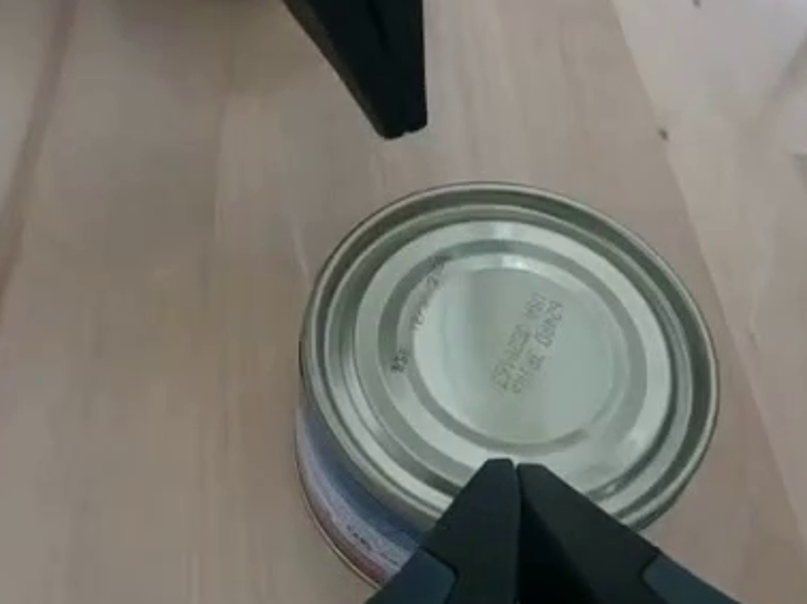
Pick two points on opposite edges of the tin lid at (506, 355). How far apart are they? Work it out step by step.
True size ≈ 7.7 cm
Edges: (302, 355), (711, 355)
Size in the image = 711 - 302 = 409 px
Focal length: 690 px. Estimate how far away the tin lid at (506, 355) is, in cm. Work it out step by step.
Depth = focal length · true size / size in the image = 690 · 7.7 / 409 = 13.0 cm
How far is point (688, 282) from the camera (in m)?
0.200
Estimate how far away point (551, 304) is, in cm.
13.2
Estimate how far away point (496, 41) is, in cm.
24.1
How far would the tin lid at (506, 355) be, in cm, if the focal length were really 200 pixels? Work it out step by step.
Depth = focal length · true size / size in the image = 200 · 7.7 / 409 = 3.8 cm
